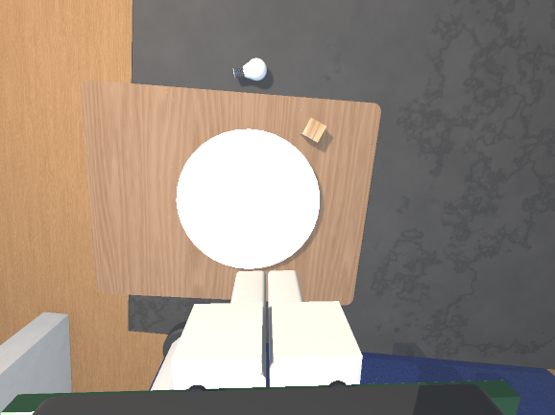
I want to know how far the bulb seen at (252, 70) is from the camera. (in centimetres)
About 37.5 centimetres
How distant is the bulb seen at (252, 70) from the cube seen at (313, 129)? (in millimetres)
About 111 millimetres
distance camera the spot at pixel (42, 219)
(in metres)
About 1.297 metres
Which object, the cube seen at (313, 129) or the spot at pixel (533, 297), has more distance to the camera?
The spot at pixel (533, 297)
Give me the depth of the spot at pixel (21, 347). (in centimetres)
About 117.1 centimetres
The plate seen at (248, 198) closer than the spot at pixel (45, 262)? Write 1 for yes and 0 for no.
1
